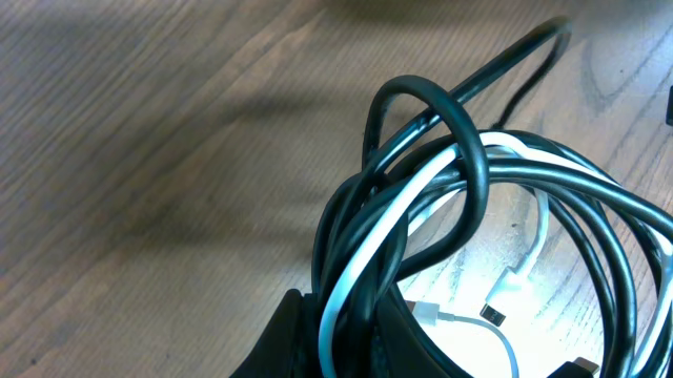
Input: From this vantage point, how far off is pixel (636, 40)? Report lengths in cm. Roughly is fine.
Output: Depth: 28 cm.
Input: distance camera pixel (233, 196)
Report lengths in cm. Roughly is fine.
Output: It's roughly 23 cm from the lens.
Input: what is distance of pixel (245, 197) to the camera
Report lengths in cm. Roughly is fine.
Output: The camera is 23 cm from pixel (245, 197).
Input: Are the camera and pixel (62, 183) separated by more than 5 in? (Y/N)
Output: Y
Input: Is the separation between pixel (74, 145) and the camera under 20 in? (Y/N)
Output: Y
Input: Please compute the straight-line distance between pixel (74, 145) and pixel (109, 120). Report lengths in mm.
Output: My estimate is 28 mm.
